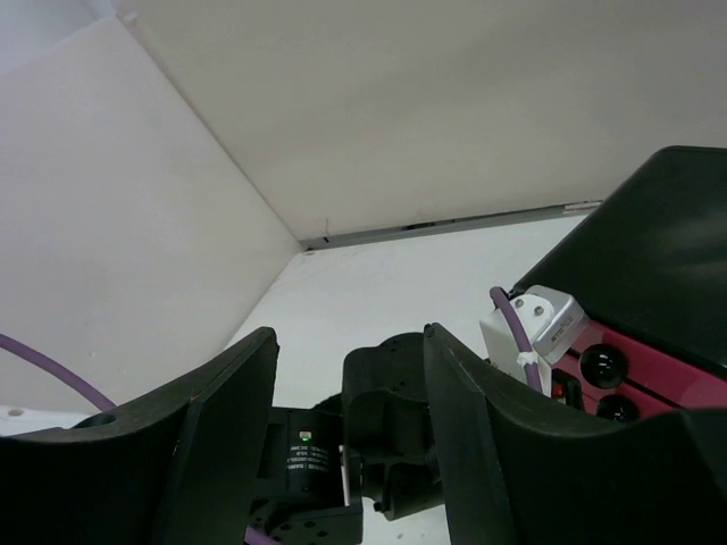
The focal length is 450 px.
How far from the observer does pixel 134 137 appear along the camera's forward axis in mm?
800

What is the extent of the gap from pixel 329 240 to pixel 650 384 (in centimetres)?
79.5

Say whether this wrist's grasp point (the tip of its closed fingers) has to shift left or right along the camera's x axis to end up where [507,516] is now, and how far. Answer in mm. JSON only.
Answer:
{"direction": "right", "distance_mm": 26}

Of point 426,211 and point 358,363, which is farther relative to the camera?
point 426,211

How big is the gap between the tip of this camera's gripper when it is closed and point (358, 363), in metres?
0.10

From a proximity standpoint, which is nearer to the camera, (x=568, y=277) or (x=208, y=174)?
(x=568, y=277)

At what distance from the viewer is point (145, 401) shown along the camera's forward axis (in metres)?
0.09

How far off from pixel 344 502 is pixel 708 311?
0.24 m

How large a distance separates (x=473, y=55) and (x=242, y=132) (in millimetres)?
483

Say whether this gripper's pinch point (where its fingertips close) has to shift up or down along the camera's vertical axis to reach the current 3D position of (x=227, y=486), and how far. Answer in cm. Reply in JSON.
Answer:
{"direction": "down", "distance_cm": 2.5}

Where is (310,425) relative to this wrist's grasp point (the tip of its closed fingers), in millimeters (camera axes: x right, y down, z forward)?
(-29, 74, 129)

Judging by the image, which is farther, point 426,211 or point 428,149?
point 426,211

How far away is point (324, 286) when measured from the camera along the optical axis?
34.64 inches

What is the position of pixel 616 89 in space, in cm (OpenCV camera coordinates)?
(31.4, -23.4, 55.7)

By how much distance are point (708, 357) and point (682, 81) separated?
17.10 inches

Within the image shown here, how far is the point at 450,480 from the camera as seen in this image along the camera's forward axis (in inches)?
4.06

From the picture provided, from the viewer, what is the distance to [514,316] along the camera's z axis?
0.27 m

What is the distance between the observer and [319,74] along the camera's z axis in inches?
28.48

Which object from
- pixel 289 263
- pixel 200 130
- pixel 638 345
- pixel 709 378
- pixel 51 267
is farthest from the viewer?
pixel 289 263

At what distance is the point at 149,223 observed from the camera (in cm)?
81.4

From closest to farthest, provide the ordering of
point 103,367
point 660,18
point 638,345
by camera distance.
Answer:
point 638,345
point 660,18
point 103,367

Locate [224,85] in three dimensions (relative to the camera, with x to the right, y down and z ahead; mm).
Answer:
(-260, -350, 820)

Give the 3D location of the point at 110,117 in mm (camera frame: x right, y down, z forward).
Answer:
(-441, -274, 770)

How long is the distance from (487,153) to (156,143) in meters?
0.60

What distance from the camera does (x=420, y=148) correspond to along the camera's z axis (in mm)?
747

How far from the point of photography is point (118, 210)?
2.537ft

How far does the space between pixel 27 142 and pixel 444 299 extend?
67.5cm
